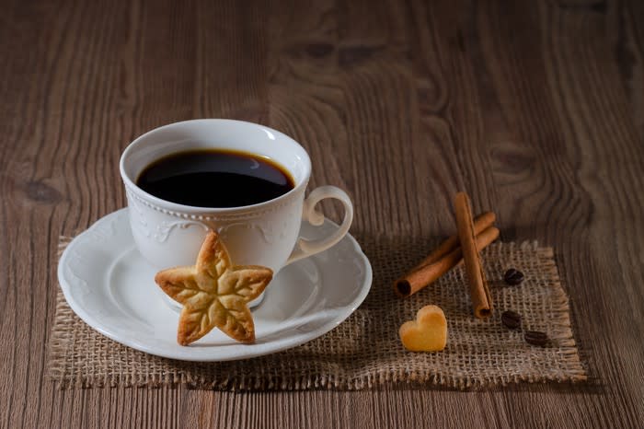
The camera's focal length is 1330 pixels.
Question: Report the depth value at the cinnamon stick near (472, 258). Use millimetres. Roughly is fine.
Answer: 683

Question: What's the cinnamon stick near (472, 258)'s width? Use millimetres. Roughly is fine.
Answer: 8

Question: If you stretched a string from the star-shaped cookie near (214, 293) straight to the cinnamon stick near (472, 258), how long would it be? Use millimetres. Roughly is fine.
Answer: 152

Question: how long is the white saucer
Use millimetres. Roughly is fine.
Answer: 144

Question: The white coffee cup width? Use millimetres. Roughly is fine.
Answer: 86

